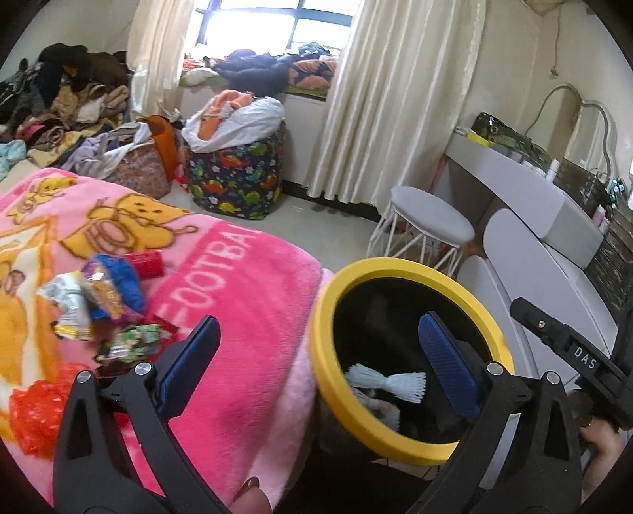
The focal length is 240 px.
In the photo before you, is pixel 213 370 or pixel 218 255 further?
pixel 218 255

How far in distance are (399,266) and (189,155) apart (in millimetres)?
1106

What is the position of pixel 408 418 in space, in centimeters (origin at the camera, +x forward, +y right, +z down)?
(32.6, 15.8, 28.7)

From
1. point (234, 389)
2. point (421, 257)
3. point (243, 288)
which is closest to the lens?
point (234, 389)

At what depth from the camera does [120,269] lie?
0.178 metres

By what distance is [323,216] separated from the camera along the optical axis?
1.414 metres

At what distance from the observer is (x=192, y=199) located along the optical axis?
4.082 ft

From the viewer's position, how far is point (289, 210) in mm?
1377

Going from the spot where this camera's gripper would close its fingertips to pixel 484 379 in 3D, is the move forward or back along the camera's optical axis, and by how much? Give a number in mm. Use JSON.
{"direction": "back", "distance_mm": 71}

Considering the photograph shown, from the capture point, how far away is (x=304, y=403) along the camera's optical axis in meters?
0.192

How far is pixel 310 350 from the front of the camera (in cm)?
20.1

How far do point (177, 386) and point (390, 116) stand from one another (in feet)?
4.350

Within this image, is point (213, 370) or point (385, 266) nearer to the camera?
point (213, 370)

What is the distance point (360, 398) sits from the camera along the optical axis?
1.145 feet

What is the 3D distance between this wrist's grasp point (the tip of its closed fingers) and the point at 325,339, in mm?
81

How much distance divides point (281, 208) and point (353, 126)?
0.609 meters

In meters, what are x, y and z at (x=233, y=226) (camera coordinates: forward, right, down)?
(0.341, -0.121, -0.037)

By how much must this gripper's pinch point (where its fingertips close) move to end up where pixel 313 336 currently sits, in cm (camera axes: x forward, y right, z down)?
(7.1, -0.3, 3.9)

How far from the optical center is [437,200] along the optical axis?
878 mm

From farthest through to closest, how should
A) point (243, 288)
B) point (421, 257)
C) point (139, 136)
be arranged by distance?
point (139, 136), point (421, 257), point (243, 288)

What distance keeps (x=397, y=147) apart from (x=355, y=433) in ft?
4.170

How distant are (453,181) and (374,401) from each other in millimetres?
1267

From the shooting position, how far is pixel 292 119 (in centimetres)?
123.8

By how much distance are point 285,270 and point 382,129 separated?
1108 millimetres

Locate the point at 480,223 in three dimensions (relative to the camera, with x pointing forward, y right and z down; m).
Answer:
(1.258, 1.017, -0.172)

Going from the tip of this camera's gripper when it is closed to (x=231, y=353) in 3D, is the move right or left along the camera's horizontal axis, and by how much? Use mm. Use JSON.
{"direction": "left", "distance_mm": 75}

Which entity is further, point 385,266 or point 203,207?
point 203,207
